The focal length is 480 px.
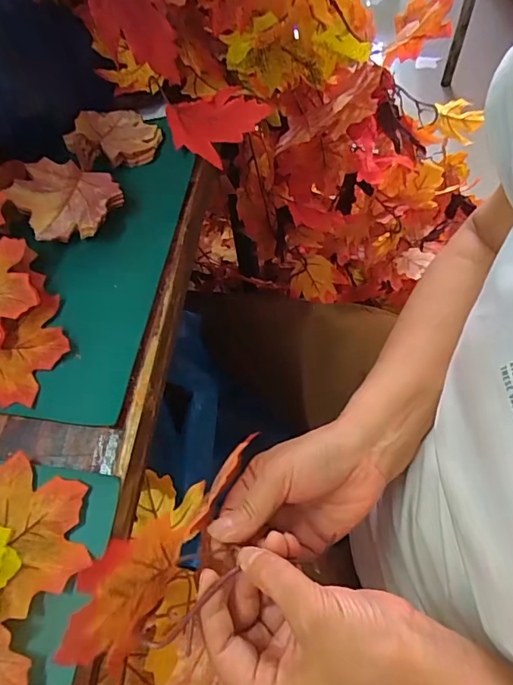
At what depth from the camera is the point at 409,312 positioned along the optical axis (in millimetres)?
377

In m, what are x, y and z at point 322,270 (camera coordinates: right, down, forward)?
(0.107, -0.115, 0.764)

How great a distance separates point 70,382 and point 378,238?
56.9 cm

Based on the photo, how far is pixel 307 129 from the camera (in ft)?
1.87

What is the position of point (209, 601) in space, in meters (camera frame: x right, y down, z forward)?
(-0.026, 0.144, 0.266)

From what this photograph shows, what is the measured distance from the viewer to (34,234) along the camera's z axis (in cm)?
39.7

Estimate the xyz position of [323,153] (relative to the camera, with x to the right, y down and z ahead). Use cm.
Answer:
(8.8, -24.8, 62.4)

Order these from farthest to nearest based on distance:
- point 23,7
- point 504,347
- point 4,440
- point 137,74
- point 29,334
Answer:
point 137,74, point 23,7, point 29,334, point 4,440, point 504,347

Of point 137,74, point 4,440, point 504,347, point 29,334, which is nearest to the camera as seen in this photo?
point 504,347

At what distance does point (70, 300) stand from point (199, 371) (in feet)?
0.88

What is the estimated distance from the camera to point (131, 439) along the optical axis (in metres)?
0.33

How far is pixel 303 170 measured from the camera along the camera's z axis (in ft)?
2.14

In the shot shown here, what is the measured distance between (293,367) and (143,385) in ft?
1.08

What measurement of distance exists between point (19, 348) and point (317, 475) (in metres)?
0.24

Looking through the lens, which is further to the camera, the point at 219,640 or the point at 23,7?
the point at 23,7

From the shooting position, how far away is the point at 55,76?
43.2 centimetres

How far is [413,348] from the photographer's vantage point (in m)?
0.35

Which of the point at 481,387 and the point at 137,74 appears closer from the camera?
the point at 481,387

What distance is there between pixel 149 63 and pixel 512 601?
496 millimetres

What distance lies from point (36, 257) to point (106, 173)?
3.83 inches

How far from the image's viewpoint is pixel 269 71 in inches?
19.62

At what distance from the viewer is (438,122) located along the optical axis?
68.5 centimetres

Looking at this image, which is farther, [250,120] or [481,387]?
[250,120]
